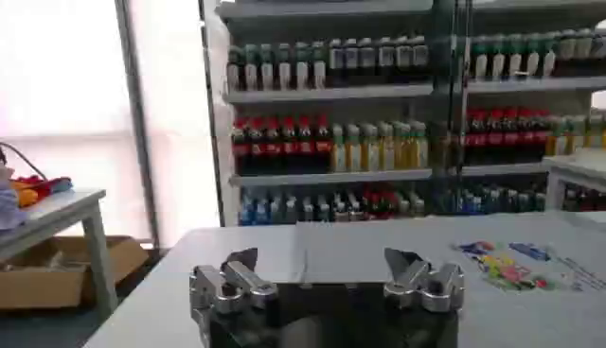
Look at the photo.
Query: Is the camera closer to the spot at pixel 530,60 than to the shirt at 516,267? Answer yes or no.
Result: no
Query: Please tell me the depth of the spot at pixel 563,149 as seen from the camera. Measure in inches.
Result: I'd say 54.5 in.
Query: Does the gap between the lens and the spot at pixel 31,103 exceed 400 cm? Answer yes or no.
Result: no
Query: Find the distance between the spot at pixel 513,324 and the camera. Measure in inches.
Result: Around 13.1 in.
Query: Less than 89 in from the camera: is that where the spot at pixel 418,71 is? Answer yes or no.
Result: yes
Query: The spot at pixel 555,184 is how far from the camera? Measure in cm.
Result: Roughly 120.6 cm.
